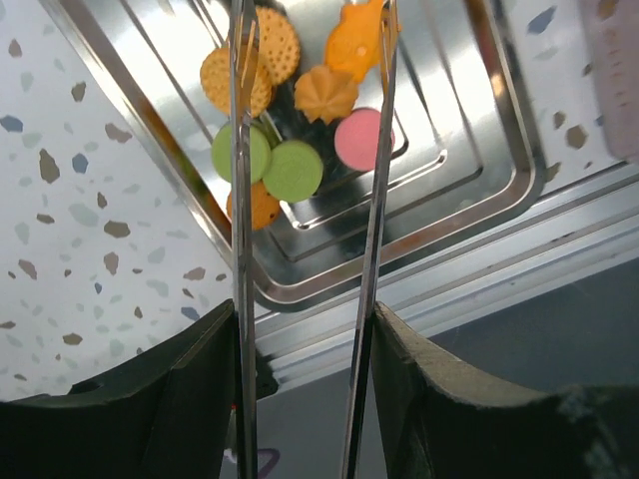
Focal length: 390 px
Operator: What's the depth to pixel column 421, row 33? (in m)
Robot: 0.26 m
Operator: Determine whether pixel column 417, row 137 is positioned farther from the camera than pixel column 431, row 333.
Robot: no
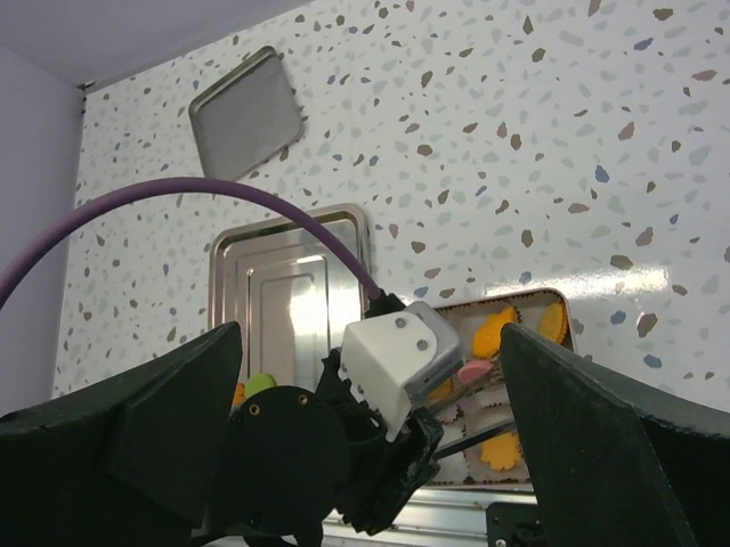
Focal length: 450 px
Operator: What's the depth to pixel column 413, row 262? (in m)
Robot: 0.55 m
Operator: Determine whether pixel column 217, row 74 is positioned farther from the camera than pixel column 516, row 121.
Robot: yes
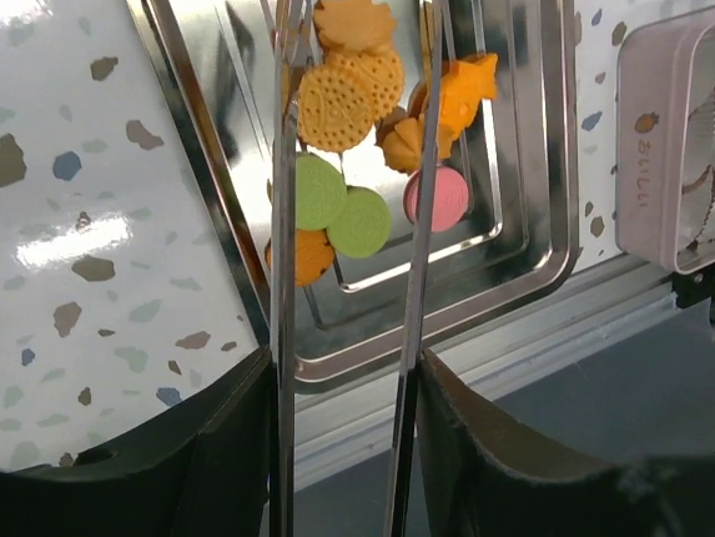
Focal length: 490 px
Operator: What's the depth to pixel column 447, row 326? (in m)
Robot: 0.37 m
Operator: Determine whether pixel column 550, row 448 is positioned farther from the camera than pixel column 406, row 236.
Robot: no
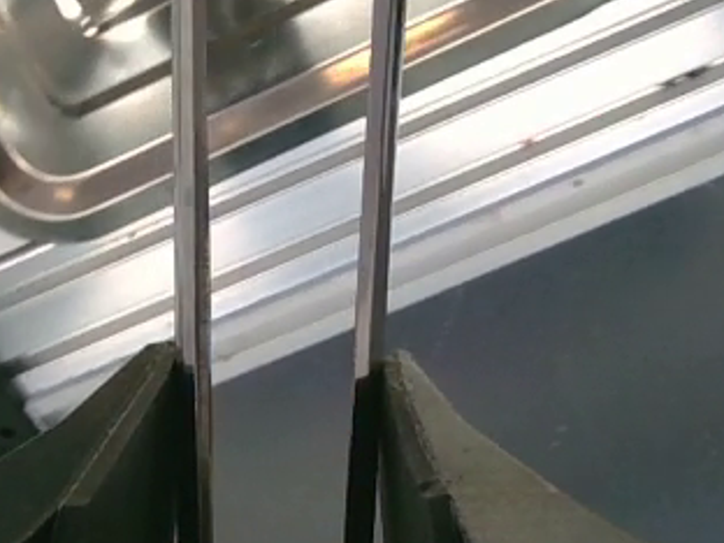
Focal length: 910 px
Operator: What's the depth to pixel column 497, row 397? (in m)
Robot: 0.40 m
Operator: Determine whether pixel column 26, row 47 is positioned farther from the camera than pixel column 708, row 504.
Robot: no
